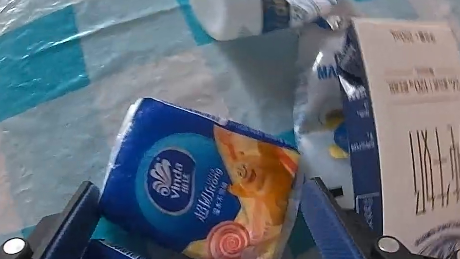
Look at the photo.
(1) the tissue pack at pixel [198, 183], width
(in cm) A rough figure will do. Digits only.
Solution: 6
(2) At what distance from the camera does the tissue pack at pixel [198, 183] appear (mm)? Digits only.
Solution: 113
